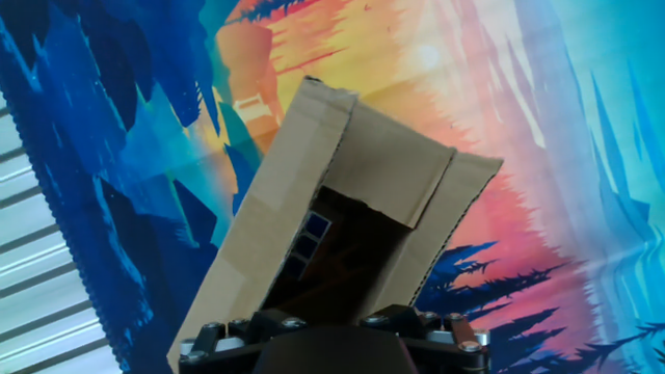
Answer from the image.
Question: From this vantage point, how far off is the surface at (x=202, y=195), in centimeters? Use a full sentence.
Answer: The depth of the surface at (x=202, y=195) is 44.5 cm.

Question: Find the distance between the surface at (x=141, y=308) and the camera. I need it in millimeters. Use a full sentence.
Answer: The depth of the surface at (x=141, y=308) is 455 mm.

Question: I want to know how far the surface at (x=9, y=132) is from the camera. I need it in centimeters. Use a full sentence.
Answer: The surface at (x=9, y=132) has a depth from the camera of 44.5 cm.

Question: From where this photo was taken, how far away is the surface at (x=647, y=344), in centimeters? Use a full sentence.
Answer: In this image, the depth of the surface at (x=647, y=344) is roughly 44.9 cm.

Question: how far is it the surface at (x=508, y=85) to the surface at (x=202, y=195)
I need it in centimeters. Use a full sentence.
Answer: The surface at (x=508, y=85) and the surface at (x=202, y=195) are 30.3 cm apart.

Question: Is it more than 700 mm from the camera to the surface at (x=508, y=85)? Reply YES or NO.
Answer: NO

